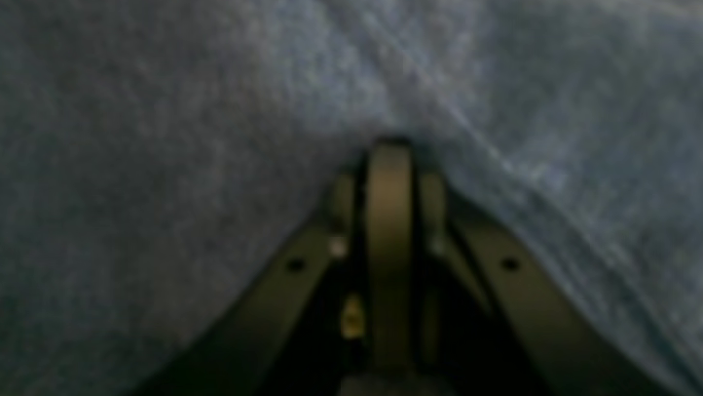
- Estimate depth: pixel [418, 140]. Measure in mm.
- approximately 109mm
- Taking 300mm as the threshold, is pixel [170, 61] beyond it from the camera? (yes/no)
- no
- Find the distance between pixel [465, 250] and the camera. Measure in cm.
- approximately 8.7cm
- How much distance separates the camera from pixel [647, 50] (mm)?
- approximately 102mm
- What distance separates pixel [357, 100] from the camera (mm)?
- approximately 119mm
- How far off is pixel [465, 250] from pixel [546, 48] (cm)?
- approximately 5.0cm
